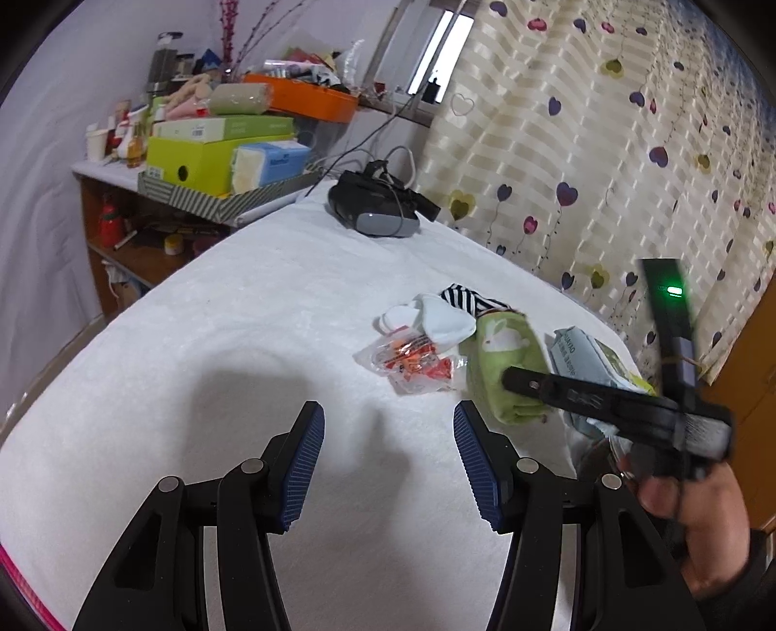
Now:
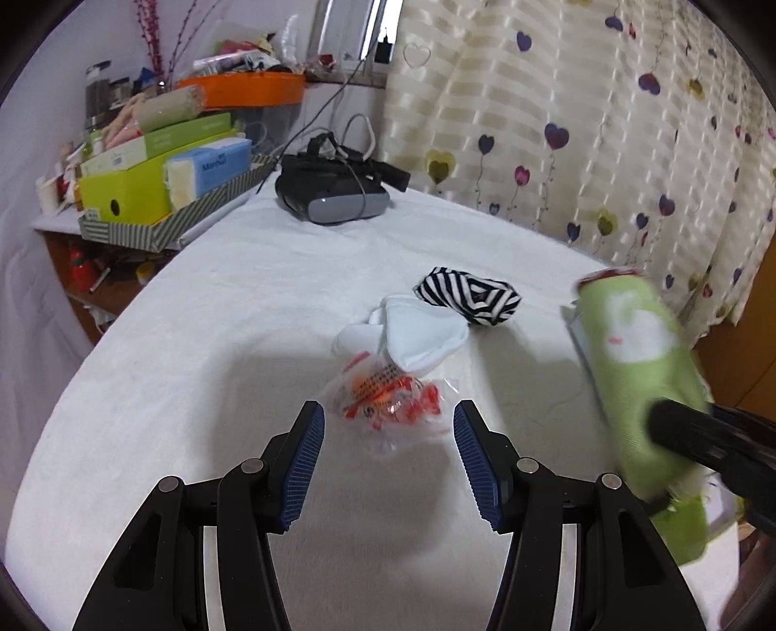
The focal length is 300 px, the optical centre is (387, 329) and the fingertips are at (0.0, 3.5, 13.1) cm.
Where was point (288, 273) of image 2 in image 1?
[339, 265]
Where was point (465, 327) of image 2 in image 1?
[474, 324]
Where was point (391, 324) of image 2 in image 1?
[427, 307]
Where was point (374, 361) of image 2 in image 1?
[410, 332]
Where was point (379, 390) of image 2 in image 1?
[413, 351]
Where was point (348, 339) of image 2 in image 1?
[392, 315]
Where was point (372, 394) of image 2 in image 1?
[408, 352]
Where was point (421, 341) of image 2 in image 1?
[445, 325]
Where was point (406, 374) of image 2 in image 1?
[433, 344]
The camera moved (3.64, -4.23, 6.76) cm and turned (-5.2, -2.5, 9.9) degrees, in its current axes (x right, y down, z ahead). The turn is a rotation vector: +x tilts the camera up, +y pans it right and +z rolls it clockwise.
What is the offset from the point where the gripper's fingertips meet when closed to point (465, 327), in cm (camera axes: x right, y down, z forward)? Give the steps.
Match in image 1: (474, 324)
Lens distortion: small
With the camera's turn undone = (474, 324) rotated by (5.2, 2.5, -9.9) degrees = (484, 280)
Parallax in y = 280 − 327 = -47 px
Pixels from centre = 280 − 329 = -49 px
Depth = (focal length × move down − pixels from centre × move ahead) ÷ parallax = (300 × (-4.23) − (-49) × 6.76) ÷ (-47) = (-1269 − (-331.24)) ÷ (-47) = -937.76 ÷ (-47) = 20.0 cm
Right of the camera ≈ 5.4 cm
Down from the camera ≈ -0.2 cm
Offset = (right, down, depth) − fingertips = (5.4, -0.2, 20.0) − (0.0, 3.5, 13.1) = (5.4, -3.7, 6.9) cm
Between the fingers? no
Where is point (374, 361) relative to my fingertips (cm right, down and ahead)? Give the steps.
Match in image 1: (410, 332)
Lens distortion: small
With the camera's turn undone = (410, 332) rotated by (5.2, 2.5, -9.9) degrees = (421, 300)
Parallax in y = 300 − 361 = -61 px
Pixels from centre = 300 − 329 = -29 px
Depth = (focal length × move down − pixels from centre × move ahead) ÷ parallax = (300 × (-4.23) − (-29) × 6.76) ÷ (-61) = (-1269 − (-196.04)) ÷ (-61) = -1072.96 ÷ (-61) = 17.6 cm
Right of the camera = (x − centre x) × depth ÷ focal length = (374 − 387) × 17.6 ÷ 300 = -0.8 cm
Down from the camera = (y − centre y) × depth ÷ focal length = (361 − 329) × 17.6 ÷ 300 = 1.9 cm
Offset = (right, down, depth) − fingertips = (-0.8, 1.9, 17.6) − (0.0, 3.5, 13.1) = (-0.8, -1.6, 4.5) cm
Between the fingers? no
